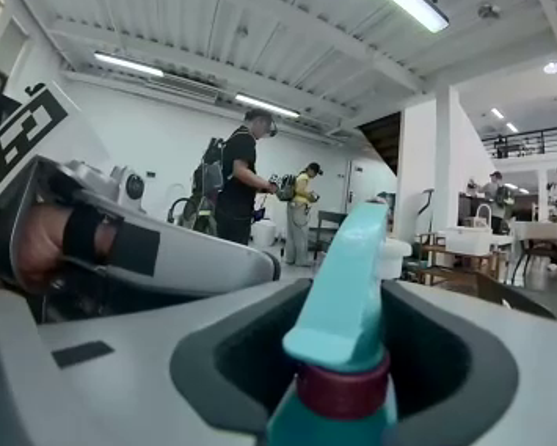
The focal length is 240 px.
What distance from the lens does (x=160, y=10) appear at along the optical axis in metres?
2.06

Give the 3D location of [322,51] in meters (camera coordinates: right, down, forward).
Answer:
(0.445, -2.074, 2.366)

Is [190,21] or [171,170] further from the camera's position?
[171,170]

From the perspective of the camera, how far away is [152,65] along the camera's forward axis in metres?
3.44

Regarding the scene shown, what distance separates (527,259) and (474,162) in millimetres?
2616

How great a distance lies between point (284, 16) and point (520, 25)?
2353mm

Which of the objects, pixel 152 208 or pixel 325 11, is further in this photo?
pixel 152 208

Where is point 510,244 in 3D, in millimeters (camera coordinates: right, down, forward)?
(2203, 351, 1660)

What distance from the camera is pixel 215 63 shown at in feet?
10.21

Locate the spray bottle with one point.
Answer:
[336, 391]

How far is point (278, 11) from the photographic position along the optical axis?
1.72m

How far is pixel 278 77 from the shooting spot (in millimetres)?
3291

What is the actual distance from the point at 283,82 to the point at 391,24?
2.10 metres

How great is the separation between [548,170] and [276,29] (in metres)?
6.55

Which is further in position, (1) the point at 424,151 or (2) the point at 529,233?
(1) the point at 424,151

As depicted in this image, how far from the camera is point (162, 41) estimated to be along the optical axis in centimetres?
272.8

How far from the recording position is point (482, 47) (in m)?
1.43

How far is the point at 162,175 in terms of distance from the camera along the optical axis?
4.40 metres
